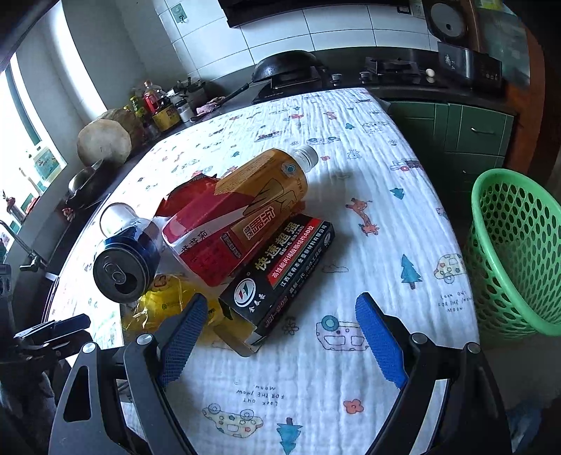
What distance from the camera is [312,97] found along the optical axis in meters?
0.49

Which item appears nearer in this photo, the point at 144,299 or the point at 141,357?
the point at 141,357

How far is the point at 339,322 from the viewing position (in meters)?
0.15

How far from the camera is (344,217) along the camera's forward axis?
208mm

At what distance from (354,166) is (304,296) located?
0.588 ft

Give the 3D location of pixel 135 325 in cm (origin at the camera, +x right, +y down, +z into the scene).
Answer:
(-13.3, 8.0, 15.5)

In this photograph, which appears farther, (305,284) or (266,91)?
(266,91)

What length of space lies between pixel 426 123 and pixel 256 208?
740 millimetres

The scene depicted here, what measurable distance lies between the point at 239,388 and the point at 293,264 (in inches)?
4.29

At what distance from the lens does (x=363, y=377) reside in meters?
0.12

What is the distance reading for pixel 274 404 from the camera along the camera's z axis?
121mm

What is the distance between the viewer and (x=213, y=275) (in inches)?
6.84

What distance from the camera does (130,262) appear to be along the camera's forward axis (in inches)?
5.91

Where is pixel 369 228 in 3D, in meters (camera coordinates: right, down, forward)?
(0.085, -0.009, 0.192)

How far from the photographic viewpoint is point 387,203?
0.20m

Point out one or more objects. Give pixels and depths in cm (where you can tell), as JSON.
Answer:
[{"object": "black glue box", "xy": [280, 269], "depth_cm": 16.9}, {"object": "can", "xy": [123, 265], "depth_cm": 14.8}, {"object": "tea bottle", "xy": [244, 203], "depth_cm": 17.5}, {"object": "green plastic basket", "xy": [519, 252]}, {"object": "stove", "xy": [392, 66]}, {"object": "wok", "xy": [287, 66], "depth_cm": 65.1}]

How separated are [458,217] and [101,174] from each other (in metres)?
1.74

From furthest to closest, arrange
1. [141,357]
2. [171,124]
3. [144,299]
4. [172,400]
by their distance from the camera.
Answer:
[171,124] → [144,299] → [172,400] → [141,357]
